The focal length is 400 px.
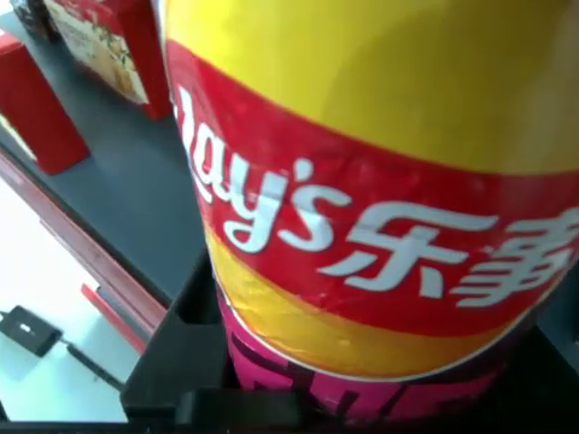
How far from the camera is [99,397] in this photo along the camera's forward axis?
1.409 metres

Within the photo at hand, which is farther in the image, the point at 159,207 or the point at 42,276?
the point at 42,276

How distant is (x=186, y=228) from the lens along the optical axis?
0.451 metres

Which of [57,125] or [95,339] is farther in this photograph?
[95,339]

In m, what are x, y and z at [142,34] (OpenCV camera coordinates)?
(-0.167, -0.209, 0.456)

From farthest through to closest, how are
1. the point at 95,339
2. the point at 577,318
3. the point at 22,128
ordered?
1. the point at 95,339
2. the point at 22,128
3. the point at 577,318

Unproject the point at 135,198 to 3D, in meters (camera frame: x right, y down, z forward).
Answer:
(-0.185, -0.023, 0.484)

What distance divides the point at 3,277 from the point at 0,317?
0.192 metres

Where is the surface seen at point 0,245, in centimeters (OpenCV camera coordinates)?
(-131.4, 12.9, 184.4)

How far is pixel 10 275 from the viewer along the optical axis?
1.742 metres

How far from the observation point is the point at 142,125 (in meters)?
0.558

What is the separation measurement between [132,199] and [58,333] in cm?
137.2

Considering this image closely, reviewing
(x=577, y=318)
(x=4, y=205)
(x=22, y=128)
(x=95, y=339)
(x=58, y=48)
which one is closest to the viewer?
(x=577, y=318)

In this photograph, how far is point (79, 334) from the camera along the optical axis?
154.8cm

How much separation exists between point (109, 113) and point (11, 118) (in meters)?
0.159

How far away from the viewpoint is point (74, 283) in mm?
1678

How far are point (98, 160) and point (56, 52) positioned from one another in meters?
0.300

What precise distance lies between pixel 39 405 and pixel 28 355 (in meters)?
0.208

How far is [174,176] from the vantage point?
0.504 metres

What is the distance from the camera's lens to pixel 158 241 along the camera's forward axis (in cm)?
44.1

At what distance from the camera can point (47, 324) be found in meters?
1.576

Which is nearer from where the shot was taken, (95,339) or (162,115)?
(162,115)

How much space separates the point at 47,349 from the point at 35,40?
1.247 meters
